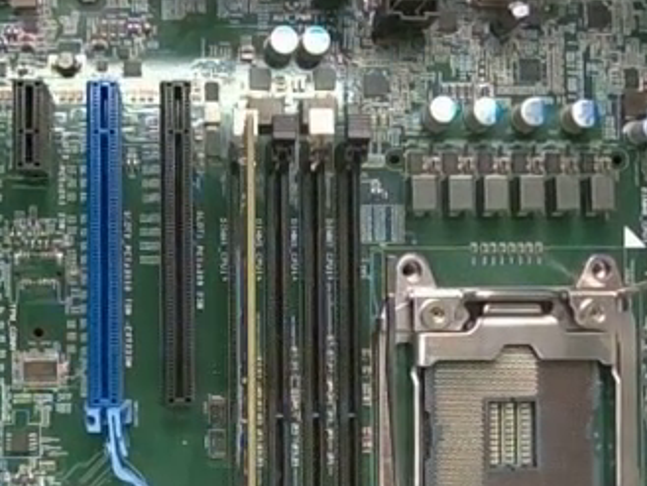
pixel [207, 93] observed depth ... 22.1 centimeters
pixel [508, 392] z distance from camera ... 23.0 centimeters
pixel [315, 183] distance from lens ... 22.3 centimeters
viewer distance to pixel [61, 73] ... 21.5 centimeters
measured depth of pixel [233, 107] ... 22.3 centimeters
distance between pixel [207, 93] and pixel [61, 73] ... 4.2 centimeters
estimated depth of pixel [313, 134] ... 20.9 centimeters
pixel [329, 363] depth (from camera) ... 22.2 centimeters
